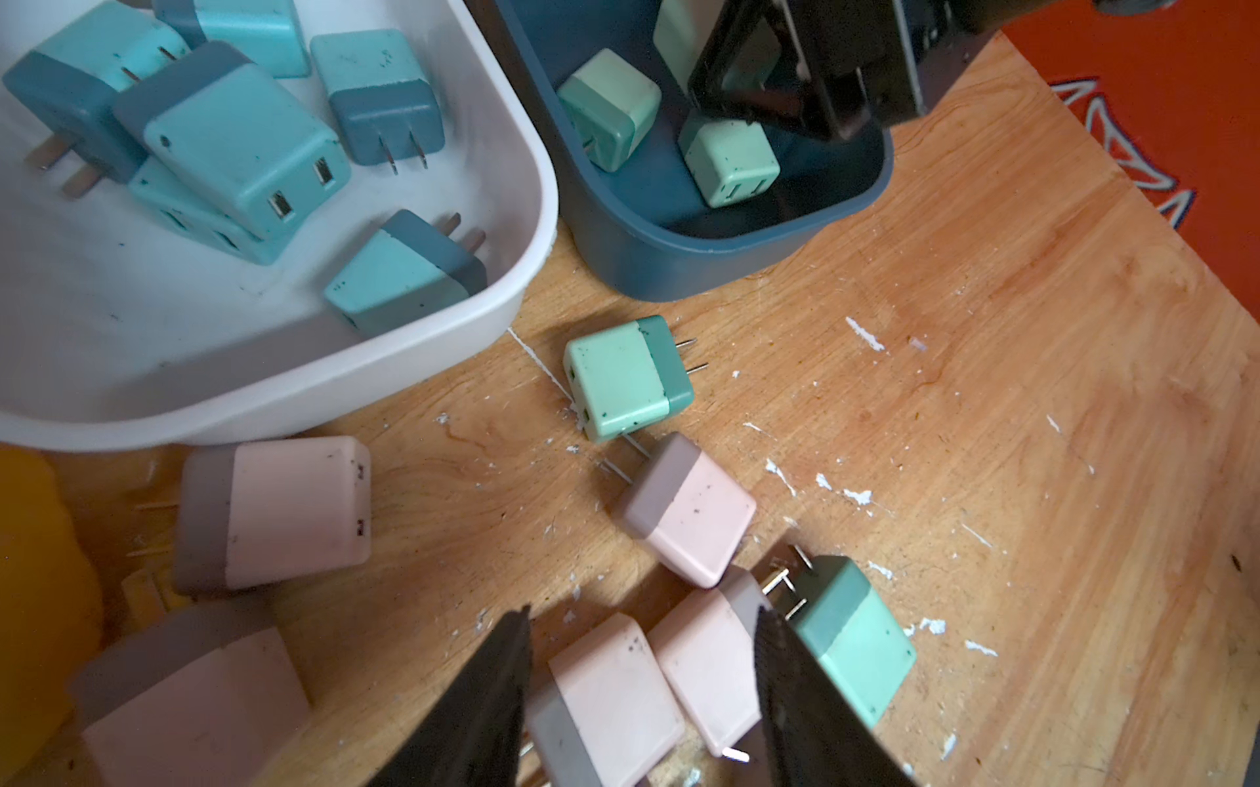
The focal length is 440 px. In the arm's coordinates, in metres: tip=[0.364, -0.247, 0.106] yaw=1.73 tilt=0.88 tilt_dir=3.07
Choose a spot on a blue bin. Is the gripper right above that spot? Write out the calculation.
Blue bin: at (667, 247)
Spot straight below the gripper: (578, 601)
Error right in the picture ≈ 0.018 m
Error up in the picture ≈ 0.114 m
Picture right, in the arm's axes = (cos(yaw), sin(yaw)) = (cos(1.73), sin(1.73)) = (-0.159, 0.987)
Picture up, in the arm's axes = (-sin(yaw), cos(yaw)) = (-0.987, -0.159)
Move = error right · picture right + error up · picture up = 0.018 · (-0.159, 0.987) + 0.114 · (-0.987, -0.159) = (-0.115, 0.000) m
Target = tip + move = (0.364, -0.247) + (-0.115, 0.000) = (0.249, -0.247) m
Length of the move = √((-0.115)² + 0.000²) = 0.115 m
Lined up (within 0.02 m)? 0.115 ≥ 0.02, so no
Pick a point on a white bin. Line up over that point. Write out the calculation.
White bin: at (164, 342)
Spot straight below the gripper: (578, 601)
Error right in the picture ≈ -0.156 m
Error up in the picture ≈ 0.084 m
Picture right, in the arm's axes = (cos(yaw), sin(yaw)) = (cos(1.73), sin(1.73)) = (-0.159, 0.987)
Picture up, in the arm's axes = (-sin(yaw), cos(yaw)) = (-0.987, -0.159)
Move = error right · picture right + error up · picture up = -0.156 · (-0.159, 0.987) + 0.084 · (-0.987, -0.159) = (-0.058, -0.167) m
Target = tip + move = (0.364, -0.247) + (-0.058, -0.167) = (0.306, -0.414) m
Length of the move = √((-0.058)² + (-0.167)²) = 0.177 m
Lined up to begin with (within 0.02 m)? 0.177 ≥ 0.02, so no
